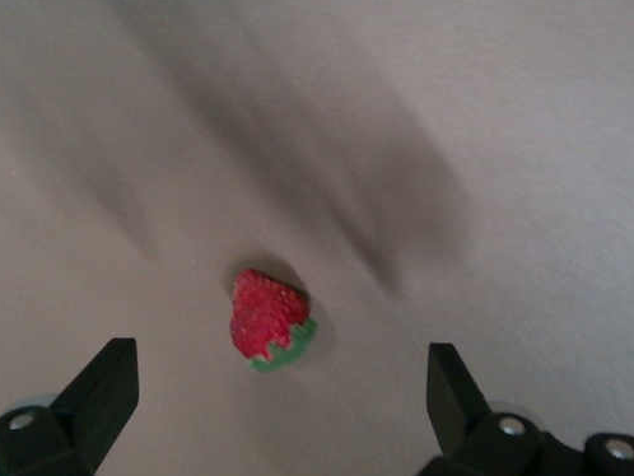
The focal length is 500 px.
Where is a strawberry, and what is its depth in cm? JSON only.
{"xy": [273, 327], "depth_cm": 17.6}
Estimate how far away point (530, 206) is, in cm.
16.3
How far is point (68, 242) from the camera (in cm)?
20.6
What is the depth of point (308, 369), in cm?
19.9
